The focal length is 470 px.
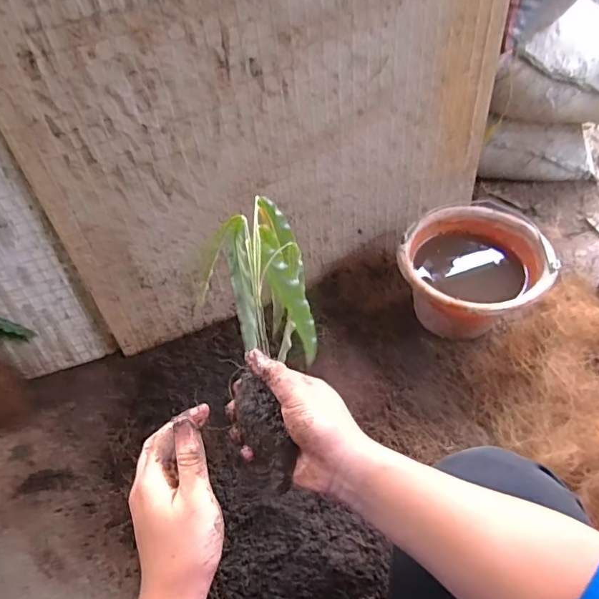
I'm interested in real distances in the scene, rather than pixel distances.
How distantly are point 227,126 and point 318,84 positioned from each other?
15.8cm

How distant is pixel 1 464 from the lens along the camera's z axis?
790mm

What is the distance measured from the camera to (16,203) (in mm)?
689

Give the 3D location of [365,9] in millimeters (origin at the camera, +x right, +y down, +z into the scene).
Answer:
(91, -417, 732)

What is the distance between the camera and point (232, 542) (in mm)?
660

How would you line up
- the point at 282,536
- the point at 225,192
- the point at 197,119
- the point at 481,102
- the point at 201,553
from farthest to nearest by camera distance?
the point at 481,102
the point at 225,192
the point at 197,119
the point at 282,536
the point at 201,553

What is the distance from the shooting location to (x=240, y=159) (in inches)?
30.87

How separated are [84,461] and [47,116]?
57.5 cm

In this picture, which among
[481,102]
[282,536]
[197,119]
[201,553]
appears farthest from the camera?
[481,102]

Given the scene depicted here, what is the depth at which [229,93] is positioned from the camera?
71.4cm

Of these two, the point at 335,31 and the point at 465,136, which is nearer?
the point at 335,31

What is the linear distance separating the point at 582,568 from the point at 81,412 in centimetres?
80.6

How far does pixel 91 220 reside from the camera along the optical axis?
2.396ft

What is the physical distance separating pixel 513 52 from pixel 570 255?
424 mm

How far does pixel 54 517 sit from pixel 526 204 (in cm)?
119.6

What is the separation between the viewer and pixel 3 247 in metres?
0.717

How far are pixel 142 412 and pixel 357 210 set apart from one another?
56.3 centimetres

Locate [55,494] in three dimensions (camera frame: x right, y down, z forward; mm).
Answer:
(-432, 345, 781)

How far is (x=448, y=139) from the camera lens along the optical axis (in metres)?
0.925

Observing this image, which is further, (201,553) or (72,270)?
(72,270)

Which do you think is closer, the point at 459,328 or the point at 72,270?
the point at 72,270

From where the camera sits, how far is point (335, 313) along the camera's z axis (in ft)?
3.105

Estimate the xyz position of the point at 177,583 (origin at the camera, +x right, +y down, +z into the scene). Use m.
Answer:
(-0.073, 0.170, 0.266)
